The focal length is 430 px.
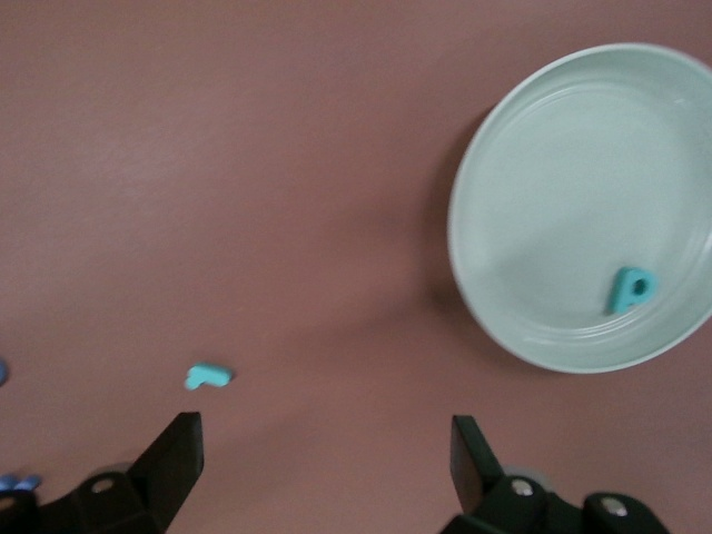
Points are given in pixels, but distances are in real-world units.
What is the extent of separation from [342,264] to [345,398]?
0.096 m

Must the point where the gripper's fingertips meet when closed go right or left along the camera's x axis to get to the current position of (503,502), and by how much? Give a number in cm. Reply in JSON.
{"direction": "right", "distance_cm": 4.5}

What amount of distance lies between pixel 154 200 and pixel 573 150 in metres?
0.264

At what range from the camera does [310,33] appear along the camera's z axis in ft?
0.817

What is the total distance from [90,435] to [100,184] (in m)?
0.171

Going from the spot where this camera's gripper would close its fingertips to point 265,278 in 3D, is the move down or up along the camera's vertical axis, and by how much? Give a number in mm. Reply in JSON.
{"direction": "up", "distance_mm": 53}

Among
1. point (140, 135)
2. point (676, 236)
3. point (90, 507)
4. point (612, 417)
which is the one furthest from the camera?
point (612, 417)

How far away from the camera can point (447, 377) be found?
301 mm

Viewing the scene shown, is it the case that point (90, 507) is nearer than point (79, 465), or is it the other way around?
point (90, 507)

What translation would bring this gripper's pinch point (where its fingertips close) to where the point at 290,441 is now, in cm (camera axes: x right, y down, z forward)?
(-3.7, 6.2, 14.0)

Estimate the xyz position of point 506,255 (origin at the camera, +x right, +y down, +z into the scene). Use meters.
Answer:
(0.097, -0.009, 0.282)

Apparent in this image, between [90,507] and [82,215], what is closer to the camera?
[90,507]

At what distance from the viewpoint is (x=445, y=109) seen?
0.263 m

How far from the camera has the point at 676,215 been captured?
0.931 feet

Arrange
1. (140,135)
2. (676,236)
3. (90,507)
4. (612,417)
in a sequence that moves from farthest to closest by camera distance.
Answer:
(612,417) → (676,236) → (140,135) → (90,507)

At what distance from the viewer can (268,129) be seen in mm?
259

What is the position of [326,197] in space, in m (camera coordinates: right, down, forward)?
(-0.020, -0.045, 0.270)

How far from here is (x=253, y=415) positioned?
297 millimetres

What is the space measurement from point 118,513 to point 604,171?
0.990 feet

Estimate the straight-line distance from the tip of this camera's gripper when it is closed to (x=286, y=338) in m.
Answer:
0.130

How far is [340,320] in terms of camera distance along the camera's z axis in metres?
0.287

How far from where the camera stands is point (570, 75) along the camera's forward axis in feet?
0.825

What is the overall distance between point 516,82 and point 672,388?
0.820 ft

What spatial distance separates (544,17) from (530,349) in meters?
0.206

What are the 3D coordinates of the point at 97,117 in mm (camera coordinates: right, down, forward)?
(-154, -89, 250)

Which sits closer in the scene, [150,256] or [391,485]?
[150,256]

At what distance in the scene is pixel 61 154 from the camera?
0.831 ft
